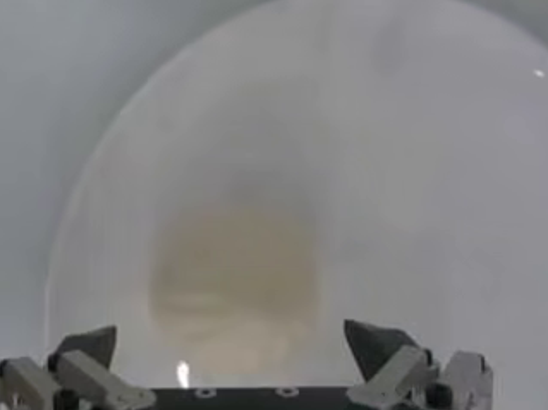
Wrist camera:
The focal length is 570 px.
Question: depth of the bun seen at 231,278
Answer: I'd estimate 274 millimetres.

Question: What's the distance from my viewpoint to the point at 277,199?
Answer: I'd say 278 millimetres.

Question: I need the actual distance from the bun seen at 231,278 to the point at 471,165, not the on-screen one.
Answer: roughly 137 millimetres

